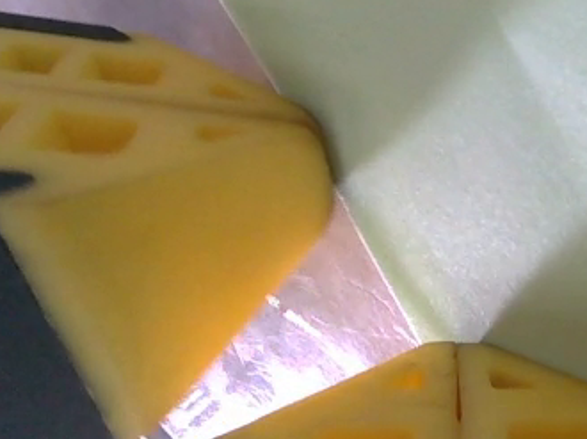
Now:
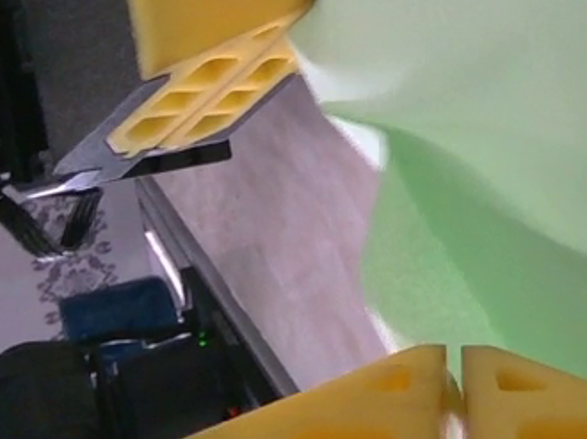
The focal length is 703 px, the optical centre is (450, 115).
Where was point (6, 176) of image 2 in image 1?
moved
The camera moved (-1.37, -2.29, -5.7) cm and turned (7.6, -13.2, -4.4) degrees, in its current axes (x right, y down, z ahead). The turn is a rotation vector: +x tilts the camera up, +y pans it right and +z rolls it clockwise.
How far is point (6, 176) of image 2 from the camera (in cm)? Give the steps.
Match in image 1: it moved, so can't triangulate
Depth by eye ≈ 16.9 cm
